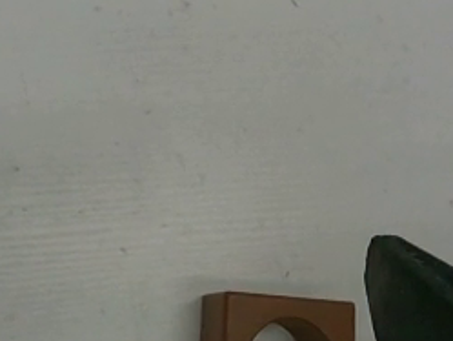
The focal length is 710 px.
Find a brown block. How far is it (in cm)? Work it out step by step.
Pixel: (321, 327)
Edge pixels: (200, 327), (353, 337)
Size in the image = √((353 − 200)² + (337 − 327)²) = 153 px
Real size ≈ 6.5 cm
Depth = focal length × real size / size in the image = 710 × 6.5 / 153 = 30.2 cm
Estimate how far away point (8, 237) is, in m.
0.292
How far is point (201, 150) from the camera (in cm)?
32.8
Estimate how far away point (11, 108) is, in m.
0.305
